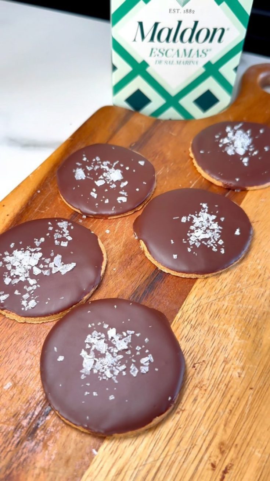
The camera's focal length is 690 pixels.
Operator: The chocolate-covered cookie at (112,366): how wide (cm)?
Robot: about 7 cm
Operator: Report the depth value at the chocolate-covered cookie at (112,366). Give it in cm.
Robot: about 33 cm
